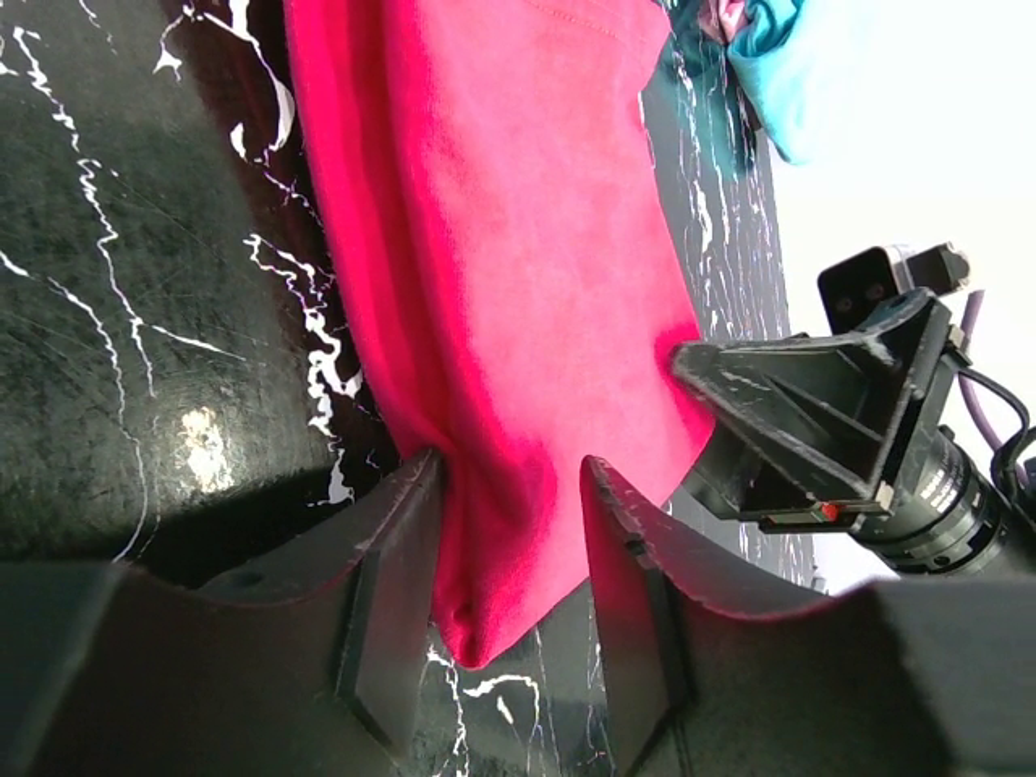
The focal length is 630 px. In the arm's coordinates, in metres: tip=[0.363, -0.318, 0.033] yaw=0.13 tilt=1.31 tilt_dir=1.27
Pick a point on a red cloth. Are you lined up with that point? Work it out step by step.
Red cloth: pixel (515, 292)
Going straight down, the gripper lands at: (512, 476)
Gap right in the picture: about -0.005 m
Gap up in the picture: about 0.044 m
Picture right, in the arm's axes = (cos(yaw), sin(yaw)) = (cos(0.13), sin(0.13)) = (0.992, 0.130)
Picture up, in the arm's axes = (-sin(yaw), cos(yaw)) = (-0.130, 0.992)
Move = gap right * picture right + gap up * picture up = -0.005 * (0.992, 0.130) + 0.044 * (-0.130, 0.992) = (-0.011, 0.043) m
Target = tip + move = (0.363, -0.318) + (-0.011, 0.043) = (0.352, -0.275) m
Length of the move = sqrt((-0.011)^2 + 0.043^2) = 0.044 m
Lined up (within 0.02 m)? 0.044 >= 0.02, so no
